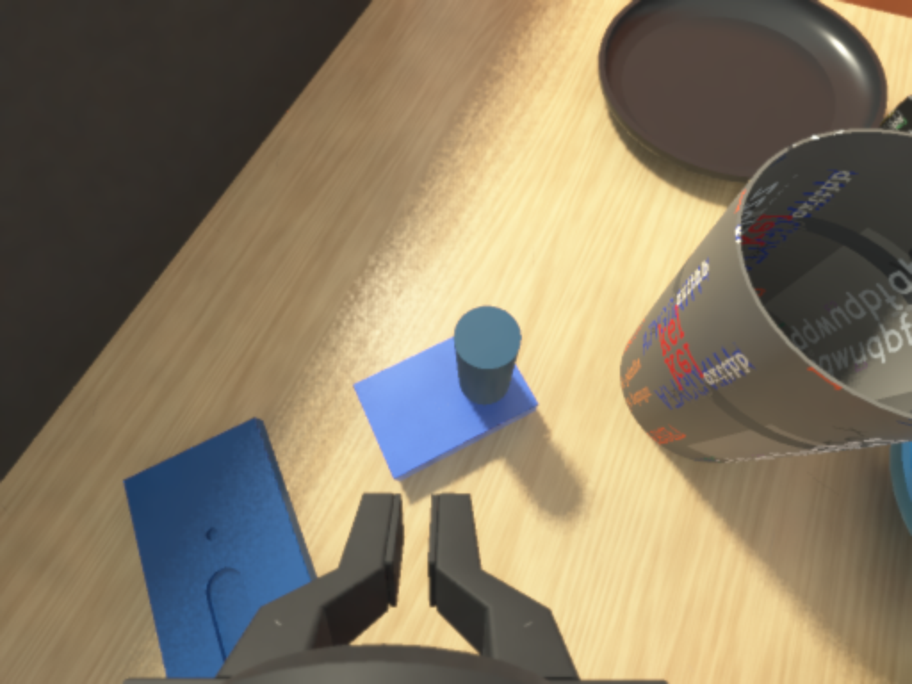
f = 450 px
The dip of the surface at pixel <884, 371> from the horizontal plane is 88°.
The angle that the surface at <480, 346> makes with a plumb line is 90°.
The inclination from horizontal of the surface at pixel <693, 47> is 0°.
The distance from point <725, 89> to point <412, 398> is 31.3 cm.
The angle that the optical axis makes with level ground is 69°.
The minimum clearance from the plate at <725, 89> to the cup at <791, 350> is 8.4 cm.
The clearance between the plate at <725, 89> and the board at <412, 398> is 15.9 cm.
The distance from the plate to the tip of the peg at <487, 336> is 6.4 cm.
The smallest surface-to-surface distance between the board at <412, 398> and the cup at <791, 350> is 4.9 cm.
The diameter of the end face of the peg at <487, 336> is 2.8 cm.
